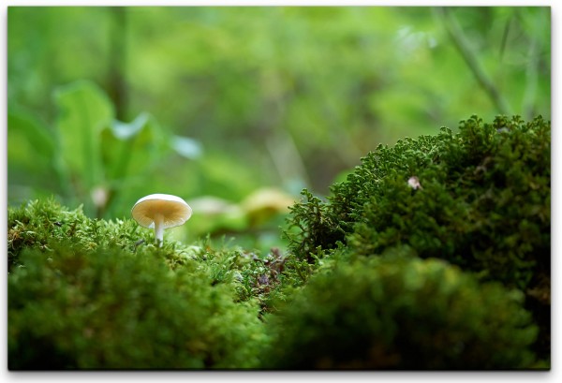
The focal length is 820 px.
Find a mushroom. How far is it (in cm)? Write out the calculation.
Pixel: (160, 213)
Edges: (131, 214), (190, 212)
Span in pixels = √((190 − 131)² + (214 − 212)²) = 59 px
True span ≈ 2.2 cm
Depth = focal length × true span / span in pixels = 820 × 2.2 / 59 = 30.6 cm
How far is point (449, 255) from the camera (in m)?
0.258
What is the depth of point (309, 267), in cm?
28.2
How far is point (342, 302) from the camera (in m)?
0.229
